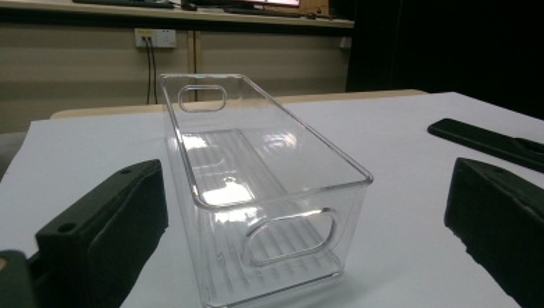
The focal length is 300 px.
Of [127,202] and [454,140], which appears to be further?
[454,140]

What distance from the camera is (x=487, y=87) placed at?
1.214m

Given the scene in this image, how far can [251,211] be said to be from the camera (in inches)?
5.64

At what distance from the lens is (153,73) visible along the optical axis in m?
1.423

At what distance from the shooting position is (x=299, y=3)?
1975mm

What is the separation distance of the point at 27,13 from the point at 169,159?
3.725 ft

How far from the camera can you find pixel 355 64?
1504mm

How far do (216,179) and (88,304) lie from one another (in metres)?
0.235

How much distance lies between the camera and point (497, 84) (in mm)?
1180

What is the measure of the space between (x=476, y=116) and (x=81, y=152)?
0.619 m

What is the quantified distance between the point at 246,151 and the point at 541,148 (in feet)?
1.304

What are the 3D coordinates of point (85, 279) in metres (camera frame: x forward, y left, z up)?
(0.061, 0.038, -0.025)

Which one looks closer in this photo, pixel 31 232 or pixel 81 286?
pixel 81 286

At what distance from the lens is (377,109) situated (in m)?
0.535

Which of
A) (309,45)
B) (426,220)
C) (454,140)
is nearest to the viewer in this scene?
(426,220)

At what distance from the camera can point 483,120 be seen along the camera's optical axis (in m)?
0.523

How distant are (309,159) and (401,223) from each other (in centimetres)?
10.2

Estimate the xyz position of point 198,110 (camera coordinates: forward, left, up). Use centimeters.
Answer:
(37.5, 9.1, 5.4)

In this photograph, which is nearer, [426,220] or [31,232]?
[31,232]

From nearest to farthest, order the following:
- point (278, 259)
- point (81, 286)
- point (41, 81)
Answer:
point (81, 286), point (278, 259), point (41, 81)

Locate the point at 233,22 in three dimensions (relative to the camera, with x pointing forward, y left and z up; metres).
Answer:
(1.223, 0.158, 0.532)

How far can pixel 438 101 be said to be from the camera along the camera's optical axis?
0.611 metres

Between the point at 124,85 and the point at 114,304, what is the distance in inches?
59.06
